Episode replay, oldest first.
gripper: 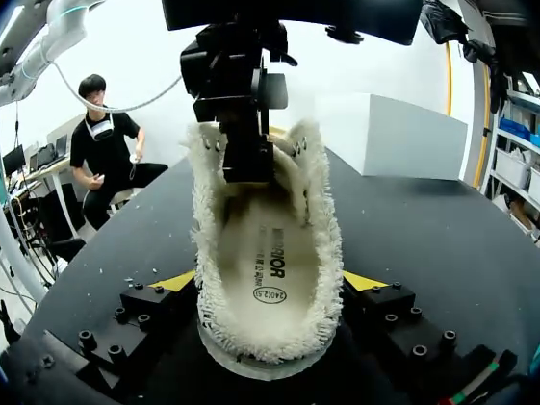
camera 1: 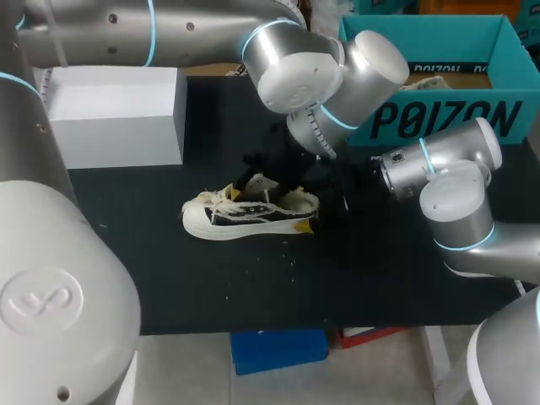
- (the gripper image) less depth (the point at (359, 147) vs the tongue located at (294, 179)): the tongue located at (294, 179)
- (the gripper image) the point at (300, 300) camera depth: 9.4 cm
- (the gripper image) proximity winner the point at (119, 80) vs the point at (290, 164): the point at (290, 164)
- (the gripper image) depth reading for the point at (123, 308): 6.2 cm
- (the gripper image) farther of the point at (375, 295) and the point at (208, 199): the point at (208, 199)
